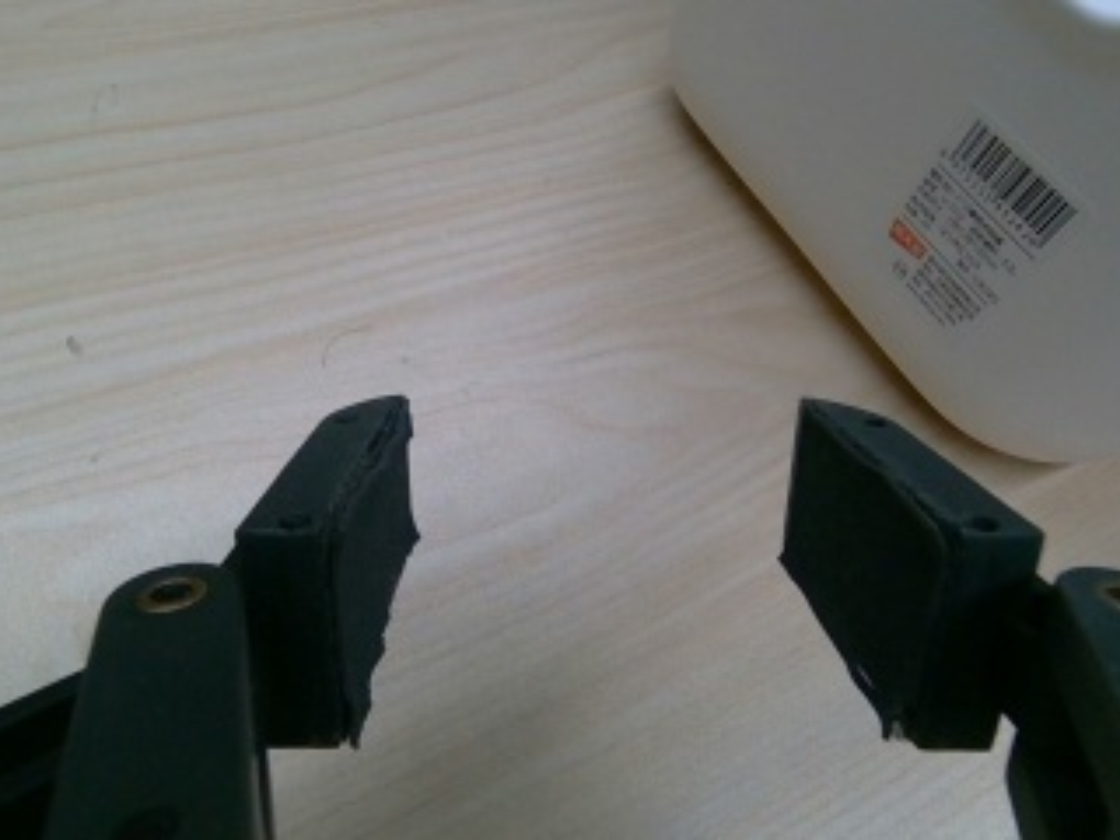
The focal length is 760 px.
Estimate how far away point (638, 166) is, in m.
0.21
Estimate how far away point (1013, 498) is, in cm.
17.2
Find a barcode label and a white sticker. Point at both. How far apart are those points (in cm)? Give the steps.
Barcode label: pixel (985, 159), depth ≈ 13.6 cm
White sticker: pixel (985, 218), depth ≈ 14.0 cm
Gap in the image plane ≈ 1.0 cm
Depth gap = 14.0 - 13.6 = 0.4 cm
Total distance = sqrt(gap in the image plane^2 + depth gap^2) = sqrt(1.0^2 + 0.4^2) = 1.1 cm
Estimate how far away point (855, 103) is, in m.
0.16
